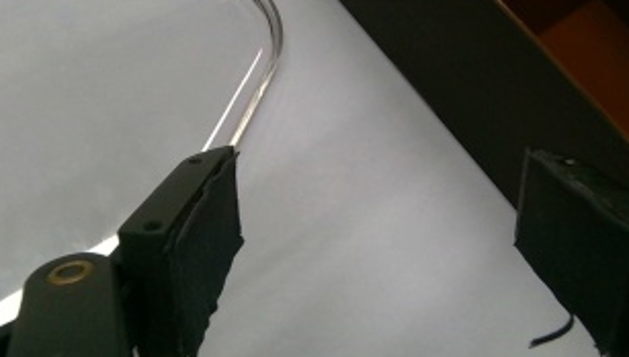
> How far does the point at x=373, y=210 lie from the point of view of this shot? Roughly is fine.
17 cm
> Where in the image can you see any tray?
x=439, y=50
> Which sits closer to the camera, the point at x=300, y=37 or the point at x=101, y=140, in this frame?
the point at x=101, y=140
